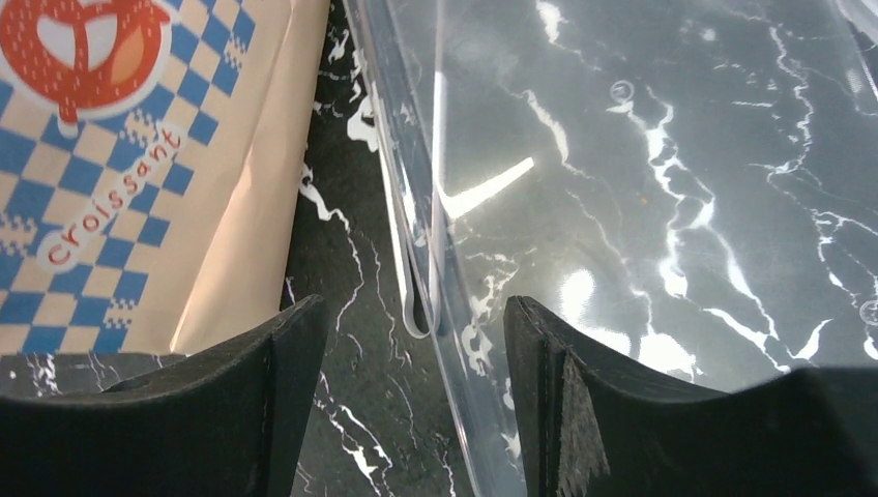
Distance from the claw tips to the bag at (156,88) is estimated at 4.8 inches.
